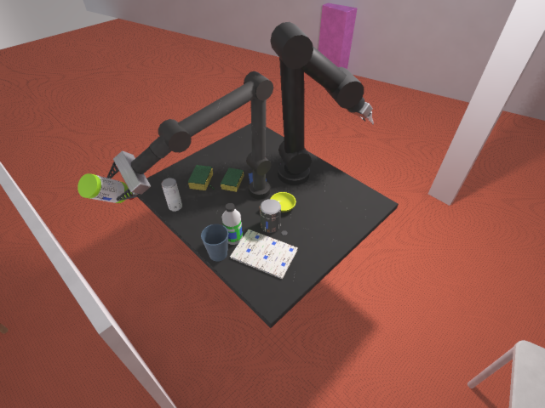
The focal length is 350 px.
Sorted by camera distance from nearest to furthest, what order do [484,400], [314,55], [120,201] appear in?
[120,201]
[314,55]
[484,400]

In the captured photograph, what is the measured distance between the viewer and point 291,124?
1.27m

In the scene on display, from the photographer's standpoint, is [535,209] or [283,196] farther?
[535,209]

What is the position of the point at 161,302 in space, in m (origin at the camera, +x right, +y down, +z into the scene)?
(-0.600, 0.531, 1.877)

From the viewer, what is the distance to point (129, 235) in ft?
7.21

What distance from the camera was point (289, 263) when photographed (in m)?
1.18

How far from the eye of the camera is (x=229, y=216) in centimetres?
115.6

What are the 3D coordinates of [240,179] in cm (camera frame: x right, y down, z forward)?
(-13.4, -10.2, 145.9)

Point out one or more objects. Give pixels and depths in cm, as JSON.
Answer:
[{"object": "cup", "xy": [215, 237], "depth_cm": 120.6}, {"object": "bottle", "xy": [232, 223], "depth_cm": 116.6}, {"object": "bowl", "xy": [284, 201], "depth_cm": 139.3}, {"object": "sponge", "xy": [232, 179], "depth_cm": 143.6}]

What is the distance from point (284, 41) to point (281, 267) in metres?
0.71

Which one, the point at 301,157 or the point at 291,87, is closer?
the point at 291,87

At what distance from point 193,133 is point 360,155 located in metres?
2.01

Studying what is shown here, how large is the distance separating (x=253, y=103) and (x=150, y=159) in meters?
0.38

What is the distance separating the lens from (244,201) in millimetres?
1399

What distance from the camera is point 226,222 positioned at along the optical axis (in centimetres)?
116.4

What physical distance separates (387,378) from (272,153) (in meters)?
1.18

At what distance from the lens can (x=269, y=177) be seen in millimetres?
1499

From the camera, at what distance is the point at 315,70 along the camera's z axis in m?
1.14
